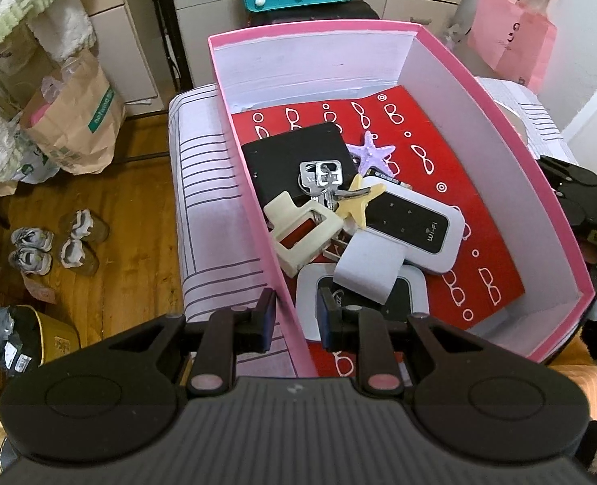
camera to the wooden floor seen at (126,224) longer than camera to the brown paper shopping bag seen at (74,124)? Yes.
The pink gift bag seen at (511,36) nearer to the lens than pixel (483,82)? No.
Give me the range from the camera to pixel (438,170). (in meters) Approximately 0.26 meters.
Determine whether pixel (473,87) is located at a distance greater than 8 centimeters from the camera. Yes.
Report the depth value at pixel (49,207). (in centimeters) Approximately 92 centimeters.
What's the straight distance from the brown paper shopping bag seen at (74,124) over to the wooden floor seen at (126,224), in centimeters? Approximately 40 centimeters.
